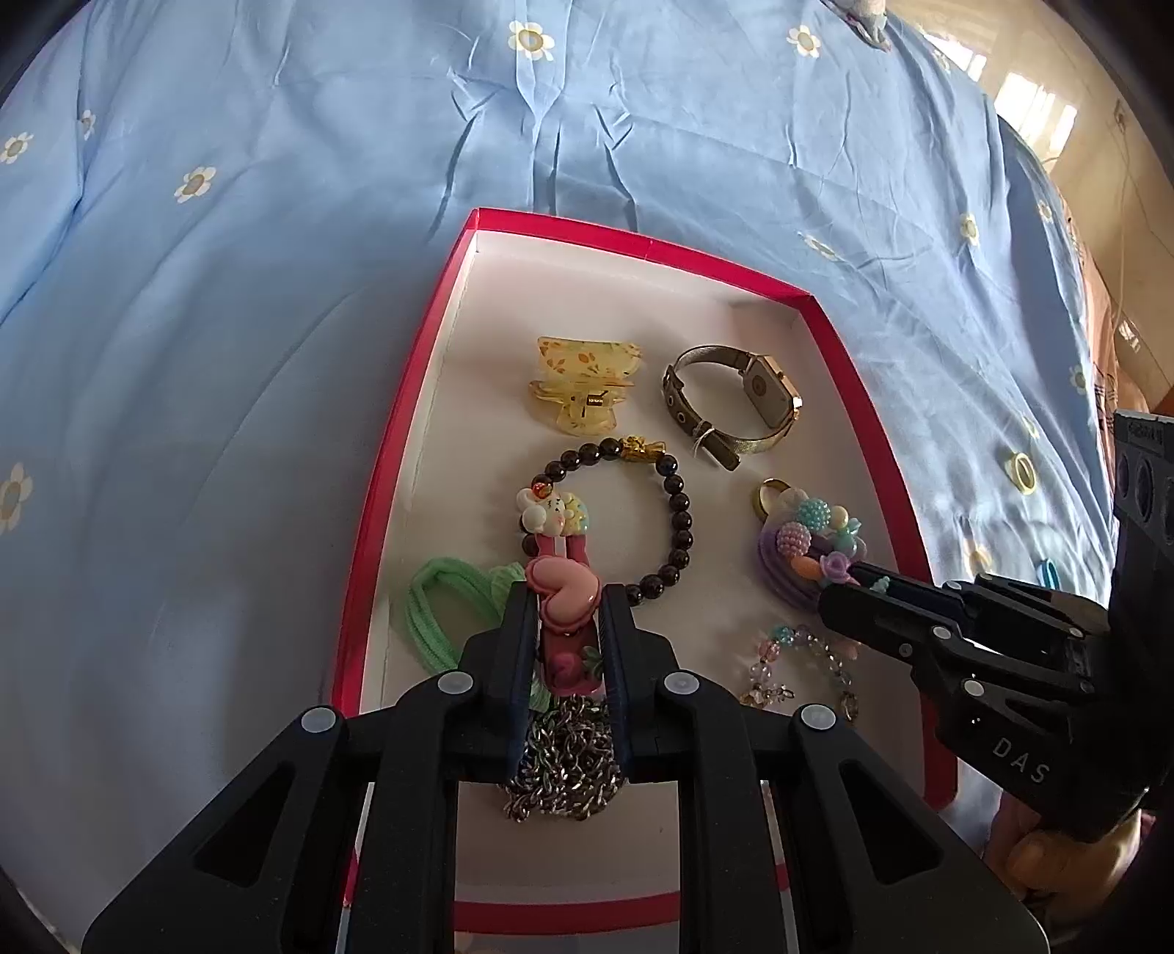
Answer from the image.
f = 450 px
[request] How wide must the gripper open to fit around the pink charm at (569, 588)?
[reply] 0.6 in
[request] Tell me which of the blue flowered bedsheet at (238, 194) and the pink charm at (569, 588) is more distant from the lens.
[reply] the blue flowered bedsheet
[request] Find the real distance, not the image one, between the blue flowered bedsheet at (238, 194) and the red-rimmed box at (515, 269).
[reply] 10.7 in
